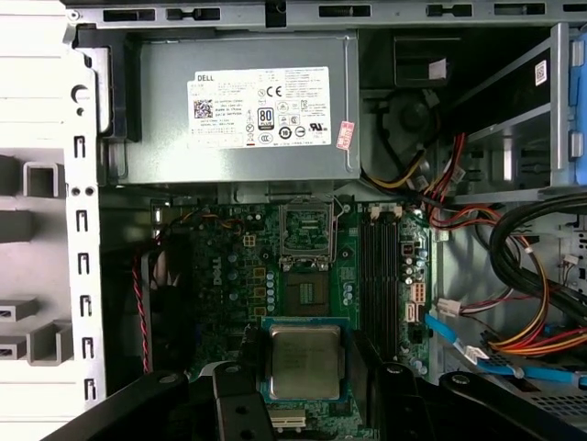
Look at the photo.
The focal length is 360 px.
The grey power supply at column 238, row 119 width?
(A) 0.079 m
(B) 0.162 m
A
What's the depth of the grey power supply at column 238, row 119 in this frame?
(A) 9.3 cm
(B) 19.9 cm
B
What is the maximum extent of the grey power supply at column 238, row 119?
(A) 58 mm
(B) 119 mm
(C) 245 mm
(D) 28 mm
B
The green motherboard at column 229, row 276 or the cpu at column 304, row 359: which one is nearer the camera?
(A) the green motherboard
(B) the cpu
B
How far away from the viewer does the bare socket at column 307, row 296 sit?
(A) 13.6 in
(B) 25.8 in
A
